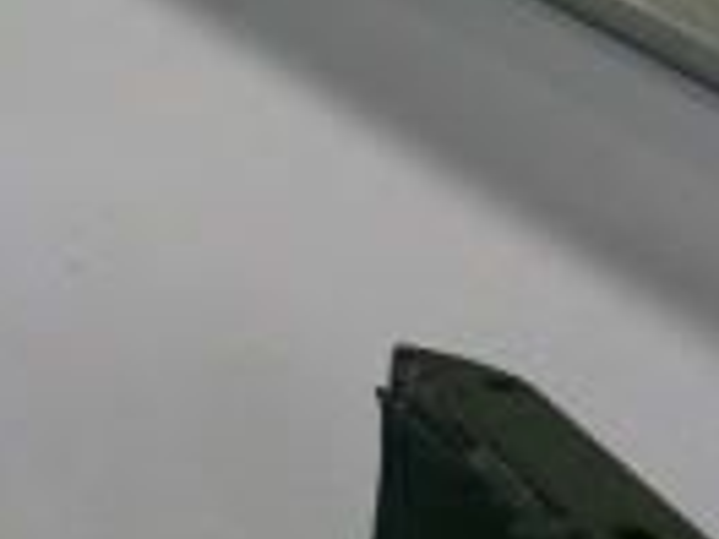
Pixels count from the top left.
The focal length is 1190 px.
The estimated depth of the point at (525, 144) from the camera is 8.6 in.
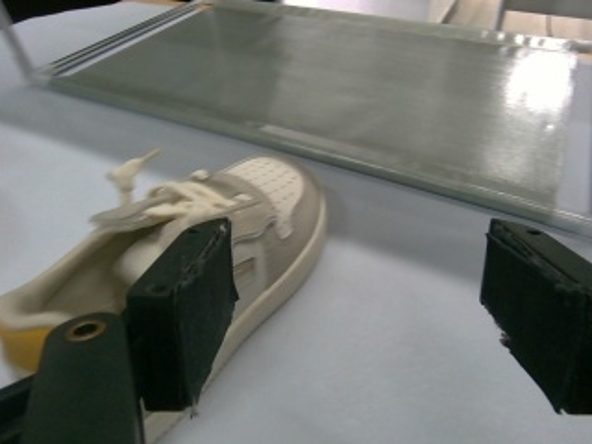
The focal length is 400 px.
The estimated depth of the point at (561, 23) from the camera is 72.7 in.
